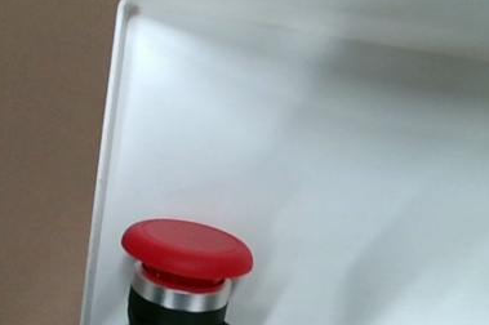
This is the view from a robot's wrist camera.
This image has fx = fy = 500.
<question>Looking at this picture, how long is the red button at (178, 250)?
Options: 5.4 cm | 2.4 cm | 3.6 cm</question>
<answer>3.6 cm</answer>
